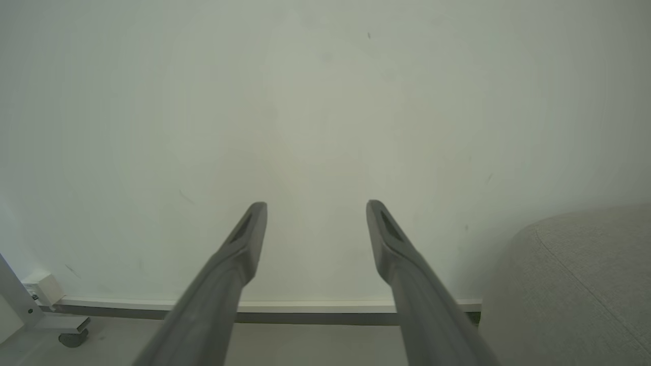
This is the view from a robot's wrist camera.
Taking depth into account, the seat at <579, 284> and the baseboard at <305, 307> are 0.472 m apart.
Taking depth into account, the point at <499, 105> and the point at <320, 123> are 0.262 m apart.
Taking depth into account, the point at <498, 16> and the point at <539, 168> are 0.226 m apart.
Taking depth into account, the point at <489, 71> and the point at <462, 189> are 0.175 m apart.
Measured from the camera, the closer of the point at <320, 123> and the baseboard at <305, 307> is the point at <320, 123>.
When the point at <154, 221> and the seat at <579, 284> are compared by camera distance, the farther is the point at <154, 221>.
